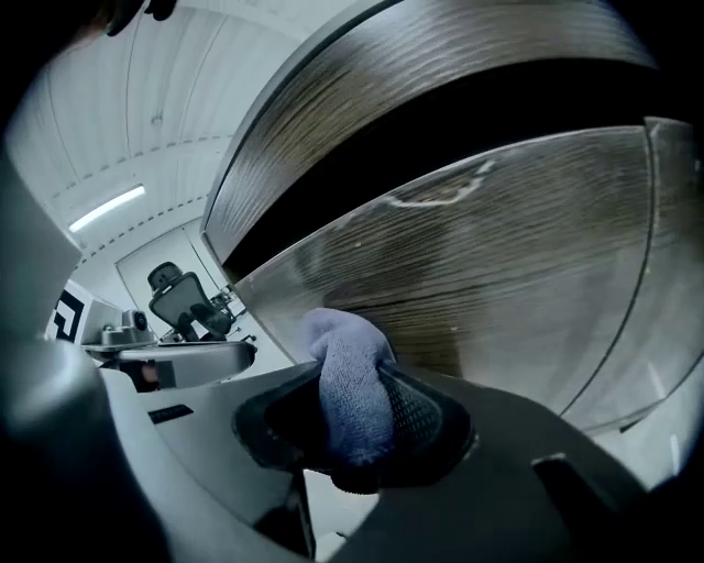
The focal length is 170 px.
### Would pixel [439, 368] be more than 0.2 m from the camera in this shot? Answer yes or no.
no

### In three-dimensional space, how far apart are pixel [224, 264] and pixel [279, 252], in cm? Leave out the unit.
12.0

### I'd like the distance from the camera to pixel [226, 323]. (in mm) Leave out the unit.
1327

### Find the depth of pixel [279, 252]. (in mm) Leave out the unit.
127

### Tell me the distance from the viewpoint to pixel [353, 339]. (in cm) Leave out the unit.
9.5

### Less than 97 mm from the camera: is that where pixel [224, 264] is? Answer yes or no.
no

